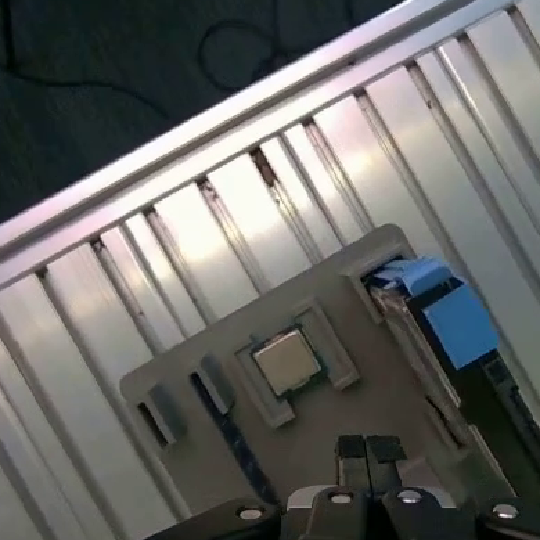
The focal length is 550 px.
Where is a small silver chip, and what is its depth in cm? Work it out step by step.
Location: (285, 360)
Opposite edges: (264, 376), (311, 349)
Apparent span = √((311 − 264)² + (376 − 349)²) = 54 px
Actual span ≈ 3.3 cm
Depth = focal length × actual span ÷ apparent span = 550 × 3.3 ÷ 54 = 33.6 cm
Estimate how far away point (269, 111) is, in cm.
37.3
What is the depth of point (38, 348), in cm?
35.6
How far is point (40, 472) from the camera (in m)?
0.353
